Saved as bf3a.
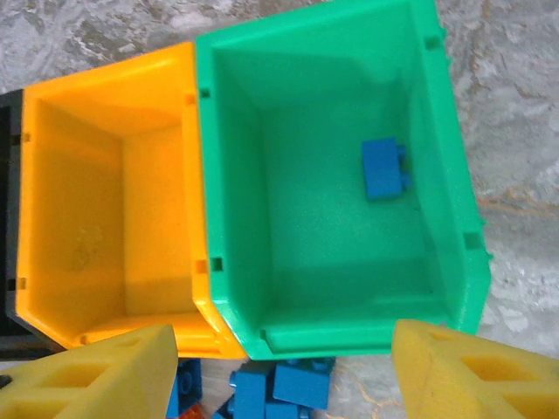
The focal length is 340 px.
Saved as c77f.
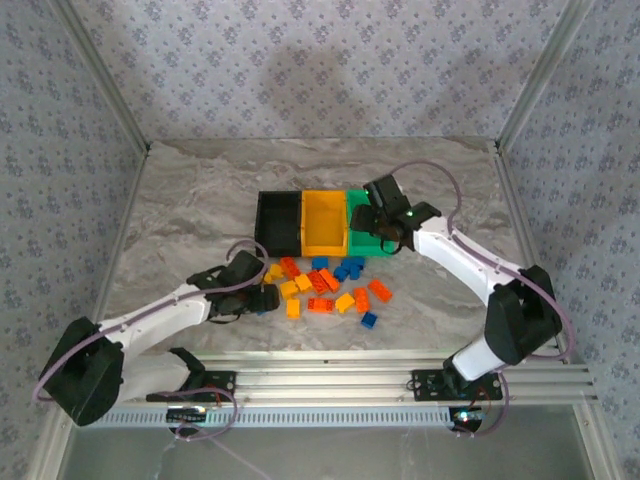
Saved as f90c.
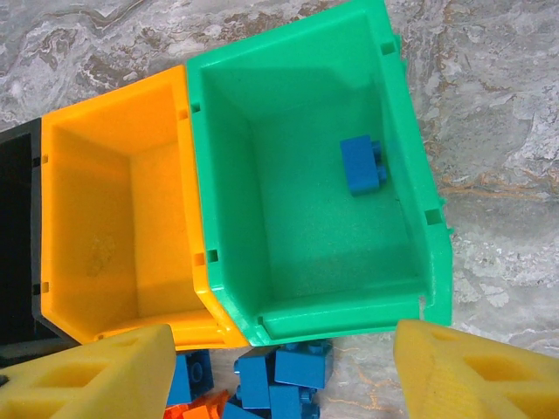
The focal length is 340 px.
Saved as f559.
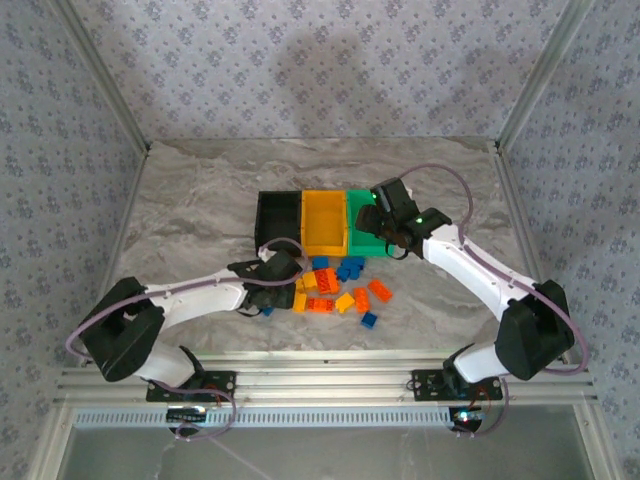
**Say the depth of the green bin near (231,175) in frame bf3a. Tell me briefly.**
179 mm.

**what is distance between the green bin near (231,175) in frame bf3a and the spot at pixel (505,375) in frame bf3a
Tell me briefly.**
Roughly 142 mm in a straight line.

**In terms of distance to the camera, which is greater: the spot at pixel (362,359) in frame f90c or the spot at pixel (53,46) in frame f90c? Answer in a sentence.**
The spot at pixel (53,46) in frame f90c is more distant.

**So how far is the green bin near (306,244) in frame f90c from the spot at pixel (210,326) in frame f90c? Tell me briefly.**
About 85 mm.

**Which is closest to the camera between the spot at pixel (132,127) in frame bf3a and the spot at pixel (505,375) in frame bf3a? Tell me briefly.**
The spot at pixel (505,375) in frame bf3a, I think.

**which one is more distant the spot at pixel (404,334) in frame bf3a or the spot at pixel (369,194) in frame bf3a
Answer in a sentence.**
The spot at pixel (369,194) in frame bf3a is further.

